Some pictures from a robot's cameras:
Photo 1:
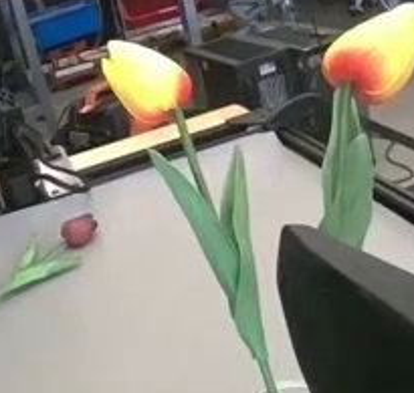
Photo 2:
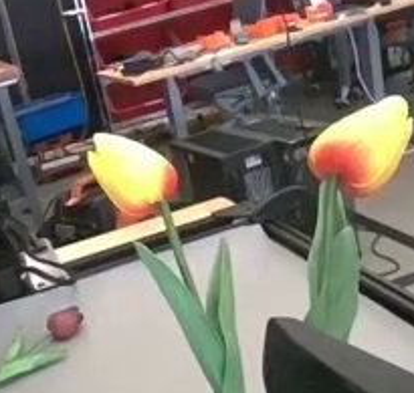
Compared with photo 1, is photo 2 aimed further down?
no
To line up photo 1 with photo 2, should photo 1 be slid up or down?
down
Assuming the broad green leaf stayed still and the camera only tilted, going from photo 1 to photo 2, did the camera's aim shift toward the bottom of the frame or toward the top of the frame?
toward the top of the frame
